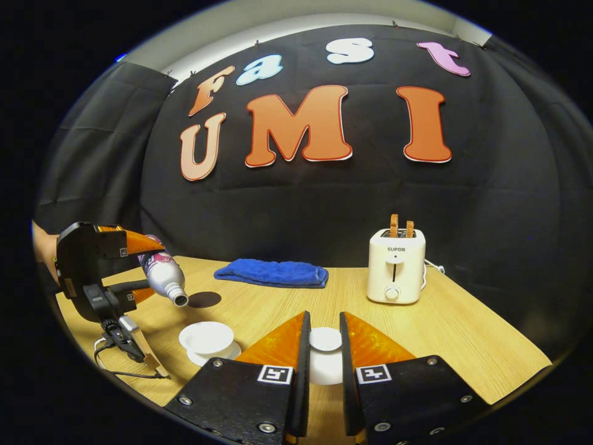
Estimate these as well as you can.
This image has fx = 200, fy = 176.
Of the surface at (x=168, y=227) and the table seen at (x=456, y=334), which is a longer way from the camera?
The surface at (x=168, y=227).
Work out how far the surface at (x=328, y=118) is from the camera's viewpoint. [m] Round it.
About 0.53 m.
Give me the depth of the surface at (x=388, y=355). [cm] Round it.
About 7 cm.
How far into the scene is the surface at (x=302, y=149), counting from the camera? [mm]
About 584 mm.
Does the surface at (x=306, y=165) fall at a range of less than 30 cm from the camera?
No.
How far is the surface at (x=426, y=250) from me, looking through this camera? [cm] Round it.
About 50 cm.
